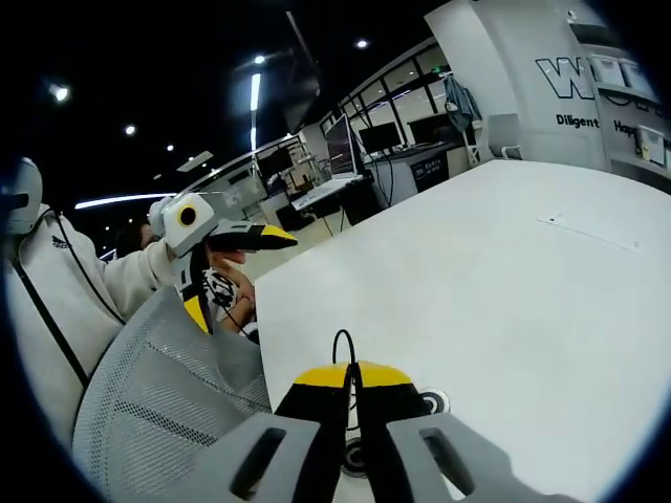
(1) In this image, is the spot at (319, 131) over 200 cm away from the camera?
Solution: Yes
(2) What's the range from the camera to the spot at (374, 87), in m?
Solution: I'd say 3.504 m.
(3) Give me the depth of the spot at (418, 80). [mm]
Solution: I'd estimate 2652 mm.
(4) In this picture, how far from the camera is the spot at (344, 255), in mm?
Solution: Its depth is about 518 mm.
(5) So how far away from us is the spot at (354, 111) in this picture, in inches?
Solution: It's roughly 171.1 in from the lens.
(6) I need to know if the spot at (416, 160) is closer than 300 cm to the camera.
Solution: Yes
